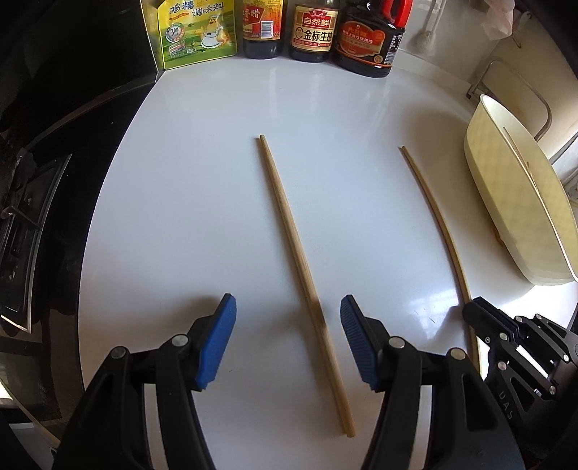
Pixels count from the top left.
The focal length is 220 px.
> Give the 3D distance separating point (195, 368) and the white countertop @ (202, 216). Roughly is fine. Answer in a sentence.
As the crow flies, point (195, 368) to the white countertop @ (202, 216) is 0.11 metres.
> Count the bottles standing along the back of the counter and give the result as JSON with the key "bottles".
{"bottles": 3}
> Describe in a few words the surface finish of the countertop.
smooth, plain and slightly glossy
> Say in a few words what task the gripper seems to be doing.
picking up a chopstick
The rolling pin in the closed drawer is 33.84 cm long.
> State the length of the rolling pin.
The rolling pin is 33.84 cm long.
